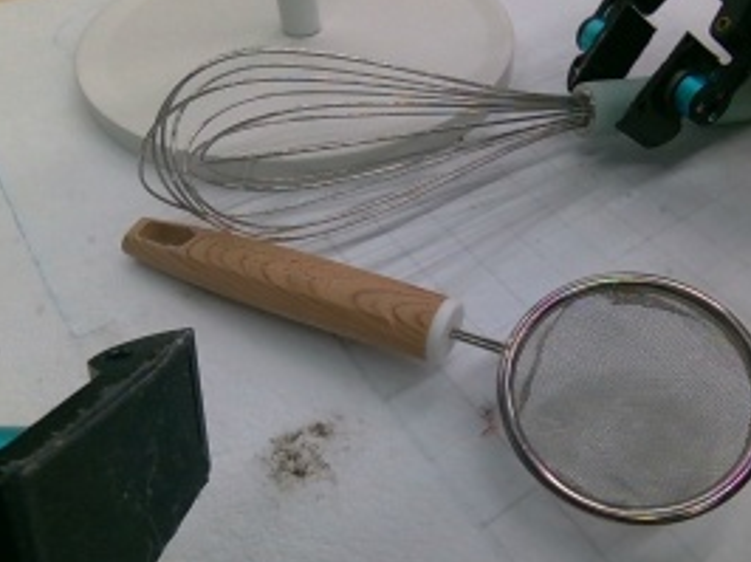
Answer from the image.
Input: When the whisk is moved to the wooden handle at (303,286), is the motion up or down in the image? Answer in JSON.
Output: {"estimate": "down"}
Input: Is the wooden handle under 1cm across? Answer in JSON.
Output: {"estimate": false}
